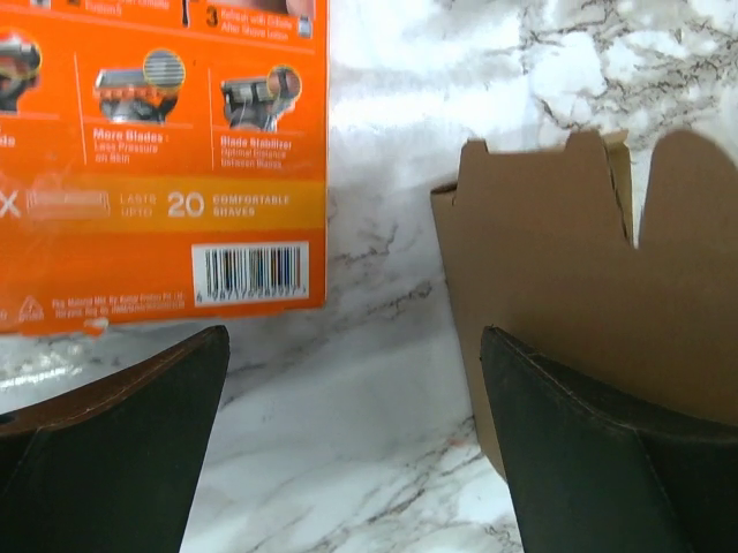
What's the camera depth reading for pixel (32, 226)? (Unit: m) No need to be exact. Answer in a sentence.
Its depth is about 0.11 m.
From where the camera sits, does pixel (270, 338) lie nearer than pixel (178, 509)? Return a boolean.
False
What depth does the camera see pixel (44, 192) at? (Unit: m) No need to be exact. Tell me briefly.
0.11 m or so.
